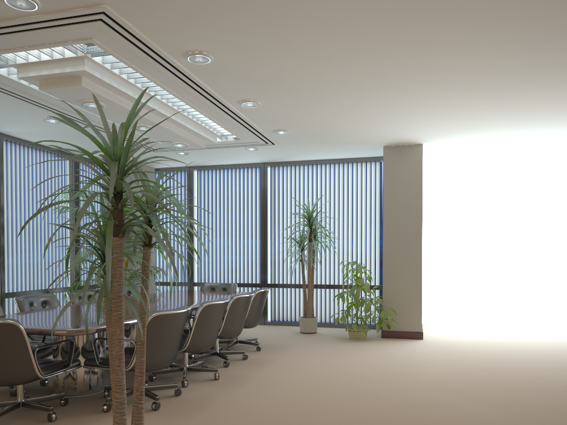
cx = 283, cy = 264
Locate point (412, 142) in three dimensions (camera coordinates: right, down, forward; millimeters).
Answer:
(1975, -1864, 7459)

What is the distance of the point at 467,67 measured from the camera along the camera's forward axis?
176 inches

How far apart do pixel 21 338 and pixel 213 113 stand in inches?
137

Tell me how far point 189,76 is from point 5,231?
13.8ft

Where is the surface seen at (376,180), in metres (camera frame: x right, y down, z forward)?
(1.66, -1.50, 8.74)

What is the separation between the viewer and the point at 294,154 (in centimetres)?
837

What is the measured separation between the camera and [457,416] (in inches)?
158

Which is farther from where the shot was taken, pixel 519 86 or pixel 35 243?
pixel 35 243

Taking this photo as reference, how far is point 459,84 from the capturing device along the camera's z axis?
16.1 feet

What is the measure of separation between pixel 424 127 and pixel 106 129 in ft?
17.7

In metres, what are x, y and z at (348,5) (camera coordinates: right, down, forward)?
(0.45, -1.77, 3.34)

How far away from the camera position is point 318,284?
29.3 feet

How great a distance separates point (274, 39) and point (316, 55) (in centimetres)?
47

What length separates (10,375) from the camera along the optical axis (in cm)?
371

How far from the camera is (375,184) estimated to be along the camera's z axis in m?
8.75

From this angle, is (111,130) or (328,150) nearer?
(111,130)

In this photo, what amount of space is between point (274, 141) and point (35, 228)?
3980mm

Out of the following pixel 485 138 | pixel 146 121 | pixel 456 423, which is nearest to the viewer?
pixel 456 423

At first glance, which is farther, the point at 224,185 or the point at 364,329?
the point at 224,185

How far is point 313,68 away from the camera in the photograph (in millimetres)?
4476

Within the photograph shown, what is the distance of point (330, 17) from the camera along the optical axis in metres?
3.52

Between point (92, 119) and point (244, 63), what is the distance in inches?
109

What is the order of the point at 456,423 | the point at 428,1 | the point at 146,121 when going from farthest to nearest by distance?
1. the point at 146,121
2. the point at 456,423
3. the point at 428,1
